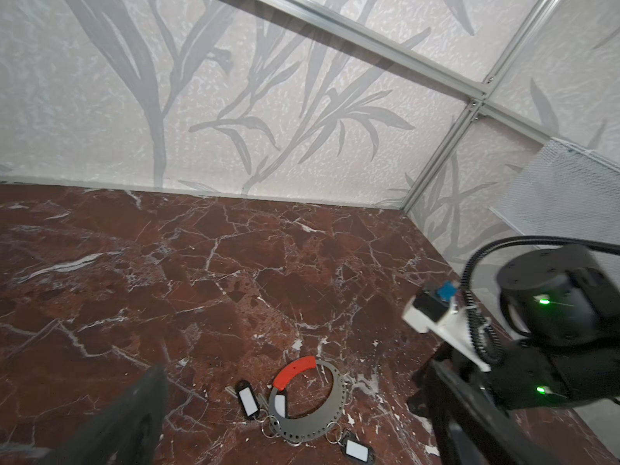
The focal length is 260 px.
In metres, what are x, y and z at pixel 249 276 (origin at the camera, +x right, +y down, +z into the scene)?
(-0.117, 0.078, 0.492)

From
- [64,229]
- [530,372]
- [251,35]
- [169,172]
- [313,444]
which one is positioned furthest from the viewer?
[169,172]

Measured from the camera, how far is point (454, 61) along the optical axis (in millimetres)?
679

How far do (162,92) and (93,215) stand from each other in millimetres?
248

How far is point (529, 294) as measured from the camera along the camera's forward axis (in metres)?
0.231

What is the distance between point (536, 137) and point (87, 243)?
0.978 m

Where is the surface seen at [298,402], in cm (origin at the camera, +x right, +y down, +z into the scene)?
(-1.8, 22.5, 37.2)

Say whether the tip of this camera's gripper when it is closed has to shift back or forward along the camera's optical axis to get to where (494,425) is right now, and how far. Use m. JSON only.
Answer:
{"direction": "back", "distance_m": 0.026}

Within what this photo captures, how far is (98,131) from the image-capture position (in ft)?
1.566

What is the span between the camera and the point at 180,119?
52.2 cm

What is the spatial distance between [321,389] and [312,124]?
0.536 m

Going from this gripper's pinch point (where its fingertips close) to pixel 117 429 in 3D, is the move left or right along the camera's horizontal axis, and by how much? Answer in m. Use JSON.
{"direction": "left", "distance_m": 0.046}

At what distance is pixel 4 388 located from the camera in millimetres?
264

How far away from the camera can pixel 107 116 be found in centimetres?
46.9

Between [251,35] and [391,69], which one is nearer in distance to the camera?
[251,35]

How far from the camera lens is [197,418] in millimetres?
313

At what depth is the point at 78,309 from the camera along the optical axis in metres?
0.343

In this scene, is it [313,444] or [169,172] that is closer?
[313,444]

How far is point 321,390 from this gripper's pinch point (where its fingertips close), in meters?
0.348

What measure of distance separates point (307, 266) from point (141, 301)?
311 millimetres

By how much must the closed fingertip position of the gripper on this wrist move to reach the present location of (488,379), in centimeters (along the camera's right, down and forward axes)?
(18.6, 9.0, 18.1)

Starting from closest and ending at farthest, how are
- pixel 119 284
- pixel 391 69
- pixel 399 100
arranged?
pixel 119 284 → pixel 391 69 → pixel 399 100

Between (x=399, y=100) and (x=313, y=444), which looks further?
(x=399, y=100)

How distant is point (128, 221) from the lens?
0.473m

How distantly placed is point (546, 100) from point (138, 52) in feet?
2.935

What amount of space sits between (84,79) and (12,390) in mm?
437

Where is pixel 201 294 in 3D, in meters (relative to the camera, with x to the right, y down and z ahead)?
(-0.183, 0.097, 0.427)
